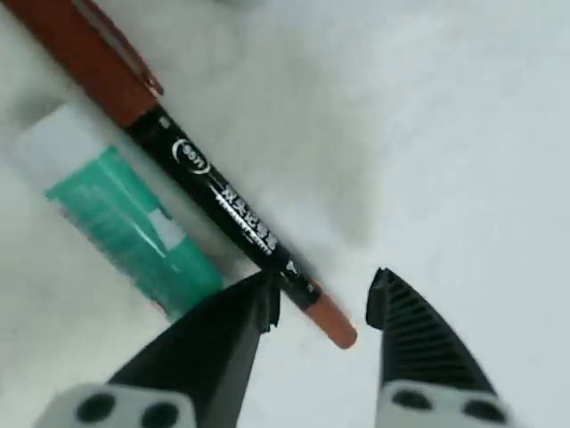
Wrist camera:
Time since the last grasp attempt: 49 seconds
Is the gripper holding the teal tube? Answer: No, it isn't.
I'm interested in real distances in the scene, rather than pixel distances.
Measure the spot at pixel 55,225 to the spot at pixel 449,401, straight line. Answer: 4.7 inches
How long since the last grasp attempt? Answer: 49 seconds
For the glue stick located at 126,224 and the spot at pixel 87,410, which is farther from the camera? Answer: the glue stick located at 126,224
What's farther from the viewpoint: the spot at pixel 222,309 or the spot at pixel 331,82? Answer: the spot at pixel 331,82
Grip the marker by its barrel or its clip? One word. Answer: Barrel
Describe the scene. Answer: A black marker with reddish-brown ends lies diagonally on a pale surface, next to a teal tube with a white cap. Two dark gripper fingers reach in from the bottom edge, near one end of the marker.
